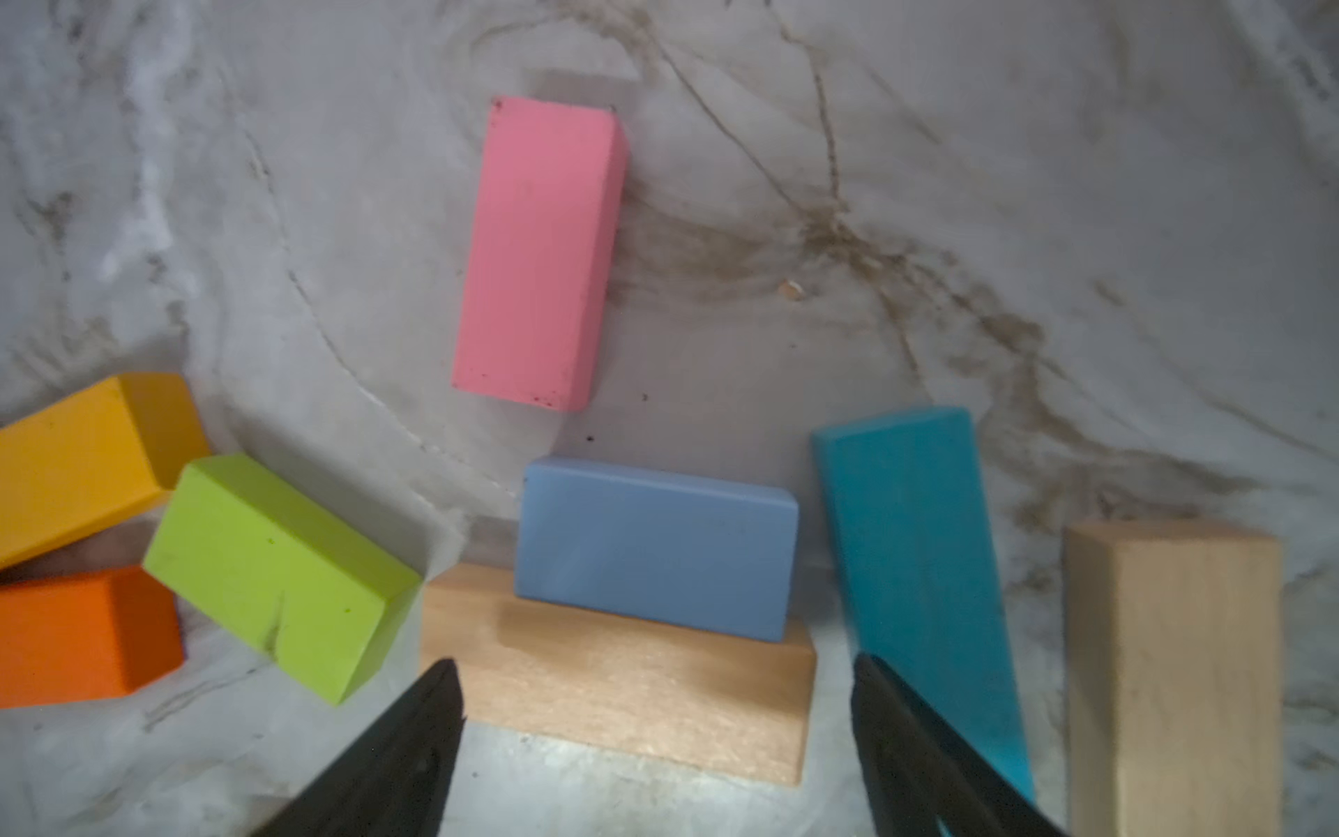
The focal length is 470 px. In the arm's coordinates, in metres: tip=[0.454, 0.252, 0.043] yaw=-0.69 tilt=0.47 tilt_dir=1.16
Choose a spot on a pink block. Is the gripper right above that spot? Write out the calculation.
Pink block: at (541, 252)
Going straight down, the gripper lands at: (667, 663)
Error right in the image: about -0.028 m
Error up in the image: about 0.084 m
Image right, in the arm's axes = (cos(yaw), sin(yaw)) = (cos(-0.69), sin(-0.69)) = (0.771, -0.637)
Image up, in the arm's axes = (-sin(yaw), cos(yaw)) = (0.637, 0.771)
Move = error right * image right + error up * image up = -0.028 * (0.771, -0.637) + 0.084 * (0.637, 0.771) = (0.032, 0.083) m
New position = tip + move = (0.454, 0.252) + (0.032, 0.083) = (0.486, 0.335) m
Length of the move = sqrt(0.032^2 + 0.083^2) = 0.089 m
Lined up (within 0.02 m)? 0.089 >= 0.02, so no
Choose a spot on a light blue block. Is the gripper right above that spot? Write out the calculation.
Light blue block: at (655, 547)
Going straight down, the gripper lands at: (667, 663)
Error right in the image: about -0.002 m
Error up in the image: about 0.024 m
Image right, in the arm's axes = (cos(yaw), sin(yaw)) = (cos(-0.69), sin(-0.69)) = (0.771, -0.637)
Image up, in the arm's axes = (-sin(yaw), cos(yaw)) = (0.637, 0.771)
Move = error right * image right + error up * image up = -0.002 * (0.771, -0.637) + 0.024 * (0.637, 0.771) = (0.014, 0.020) m
New position = tip + move = (0.454, 0.252) + (0.014, 0.020) = (0.468, 0.272) m
Length of the move = sqrt(0.014^2 + 0.020^2) = 0.024 m
Lined up (within 0.02 m)? 0.024 >= 0.02, so no
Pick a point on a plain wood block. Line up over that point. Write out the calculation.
Plain wood block: at (615, 689)
Going straight down, the gripper lands at: (667, 663)
Error right in the image: about -0.011 m
Error up in the image: about -0.005 m
Image right, in the arm's axes = (cos(yaw), sin(yaw)) = (cos(-0.69), sin(-0.69)) = (0.771, -0.637)
Image up, in the arm's axes = (-sin(yaw), cos(yaw)) = (0.637, 0.771)
Move = error right * image right + error up * image up = -0.011 * (0.771, -0.637) + (-0.005) * (0.637, 0.771) = (-0.012, 0.003) m
New position = tip + move = (0.454, 0.252) + (-0.012, 0.003) = (0.442, 0.255) m
Length of the move = sqrt((-0.012)^2 + 0.003^2) = 0.012 m
Lined up already (within 0.02 m)? 0.012 < 0.02, so yes
